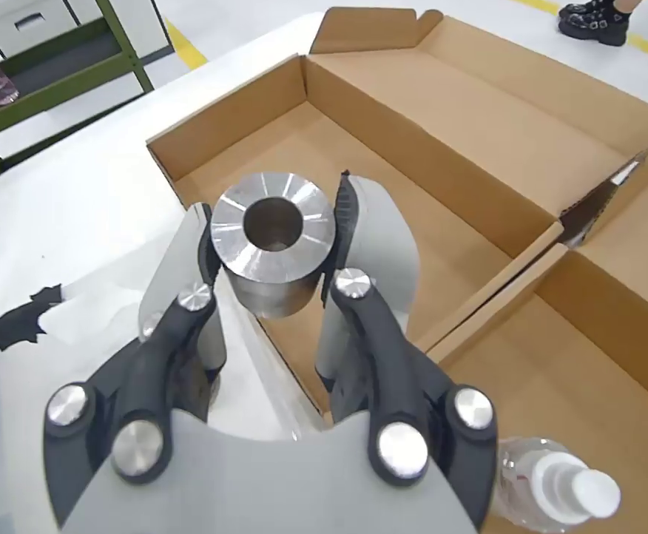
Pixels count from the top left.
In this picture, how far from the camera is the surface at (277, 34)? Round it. 20 in
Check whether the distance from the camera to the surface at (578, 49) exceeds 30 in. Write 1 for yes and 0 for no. 1
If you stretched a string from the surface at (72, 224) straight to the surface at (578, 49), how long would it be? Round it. 67 in
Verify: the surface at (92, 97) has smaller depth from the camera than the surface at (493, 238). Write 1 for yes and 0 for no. 0
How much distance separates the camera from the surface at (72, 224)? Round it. 16 in
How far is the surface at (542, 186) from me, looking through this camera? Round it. 11 in
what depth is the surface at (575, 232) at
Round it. 10 in
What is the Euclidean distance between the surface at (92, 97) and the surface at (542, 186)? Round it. 79 in
